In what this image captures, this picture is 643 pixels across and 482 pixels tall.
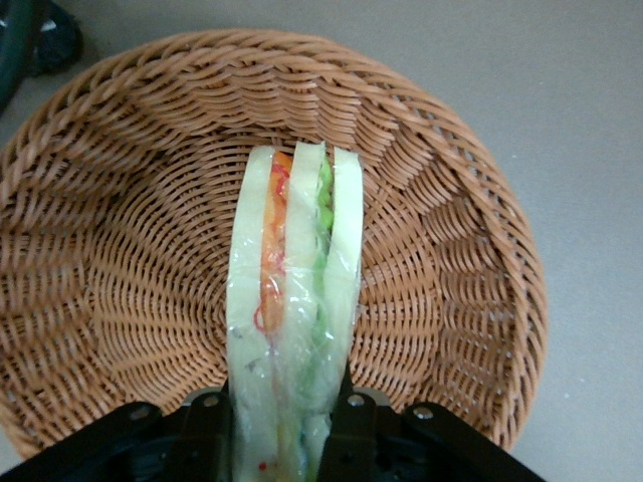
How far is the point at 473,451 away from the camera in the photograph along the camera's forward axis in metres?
0.094

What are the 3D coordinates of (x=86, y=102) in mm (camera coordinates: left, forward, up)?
(105, 172, 64)

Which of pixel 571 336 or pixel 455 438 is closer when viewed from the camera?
pixel 455 438

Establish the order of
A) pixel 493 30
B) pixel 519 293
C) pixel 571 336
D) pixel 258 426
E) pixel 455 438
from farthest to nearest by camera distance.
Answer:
pixel 571 336 → pixel 493 30 → pixel 519 293 → pixel 258 426 → pixel 455 438

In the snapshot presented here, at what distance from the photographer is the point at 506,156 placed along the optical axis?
22.2cm

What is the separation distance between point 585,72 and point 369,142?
0.422ft

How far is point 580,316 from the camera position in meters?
0.241

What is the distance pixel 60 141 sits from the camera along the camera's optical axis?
182 millimetres

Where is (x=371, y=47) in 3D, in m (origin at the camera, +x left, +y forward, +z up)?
(-0.026, 0.214, 0.110)

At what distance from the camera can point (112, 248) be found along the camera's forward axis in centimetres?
23.0

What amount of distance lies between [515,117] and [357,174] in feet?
0.421

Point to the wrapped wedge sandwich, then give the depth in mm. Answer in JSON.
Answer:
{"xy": [290, 320], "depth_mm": 124}

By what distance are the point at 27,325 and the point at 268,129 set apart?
0.567 ft

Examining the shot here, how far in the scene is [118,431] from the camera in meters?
0.102

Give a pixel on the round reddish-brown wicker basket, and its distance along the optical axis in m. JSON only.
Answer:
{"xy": [111, 252], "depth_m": 0.230}

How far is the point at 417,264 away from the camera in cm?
22.0

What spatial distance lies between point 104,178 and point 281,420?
0.169 metres

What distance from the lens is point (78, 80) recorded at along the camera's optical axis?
17.0 cm

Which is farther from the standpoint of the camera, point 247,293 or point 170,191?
point 170,191
